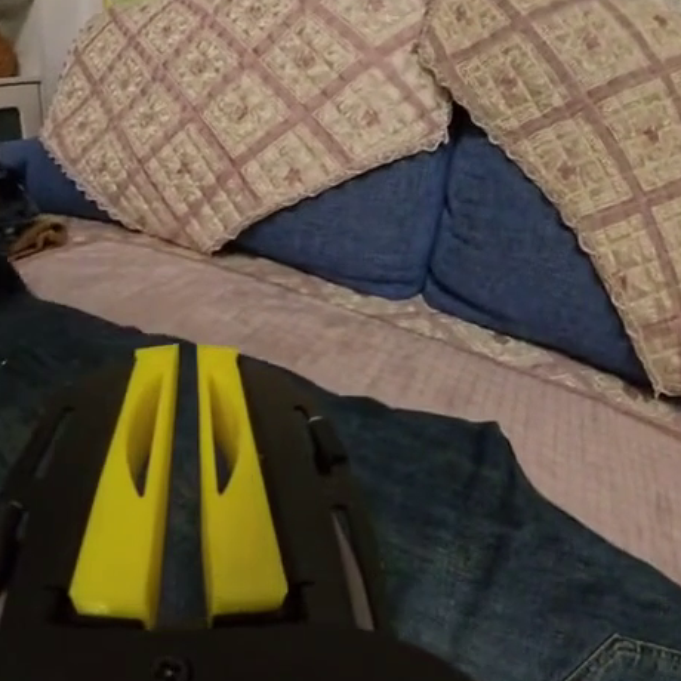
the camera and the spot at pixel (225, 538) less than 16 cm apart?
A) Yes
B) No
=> A
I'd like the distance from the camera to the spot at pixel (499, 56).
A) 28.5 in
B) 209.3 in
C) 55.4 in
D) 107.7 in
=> A
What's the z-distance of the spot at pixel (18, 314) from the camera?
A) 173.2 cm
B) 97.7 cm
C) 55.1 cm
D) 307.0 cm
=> C
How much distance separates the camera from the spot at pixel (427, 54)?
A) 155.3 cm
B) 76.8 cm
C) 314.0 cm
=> B
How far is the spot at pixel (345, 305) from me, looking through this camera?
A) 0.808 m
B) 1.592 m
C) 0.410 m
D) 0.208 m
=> A
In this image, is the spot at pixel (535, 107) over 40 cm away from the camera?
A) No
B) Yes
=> B
